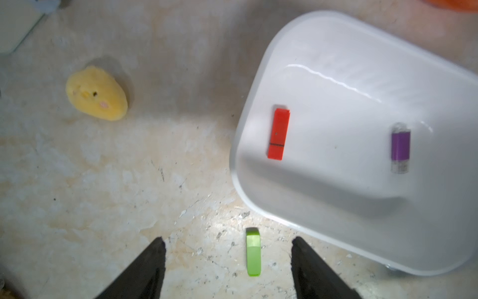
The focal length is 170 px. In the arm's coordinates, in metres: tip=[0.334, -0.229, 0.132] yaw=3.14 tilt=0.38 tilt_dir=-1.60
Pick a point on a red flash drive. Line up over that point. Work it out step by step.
Red flash drive: pixel (282, 113)
Going straight down, the gripper lands at: (233, 182)
Offset right in the image ≈ 0.056 m
Offset up in the image ≈ 0.079 m
Image right, in the arm's axes = (cos(yaw), sin(yaw)) = (cos(3.14), sin(3.14)) = (-1.000, 0.002)
Image up, in the arm's axes = (-sin(yaw), cos(yaw)) = (-0.002, -1.000)
Move = offset right × image right + offset up × image up = 0.056 × (-1.000, 0.002) + 0.079 × (-0.002, -1.000) = (-0.056, -0.079) m
Goal = tip + move = (0.334, -0.229) + (-0.056, -0.079) = (0.278, -0.308) m
Length of the move = √((-0.056)² + (-0.079)²) = 0.097 m
Lined up before the move (within 0.02 m)? 0.097 ≥ 0.02, so no
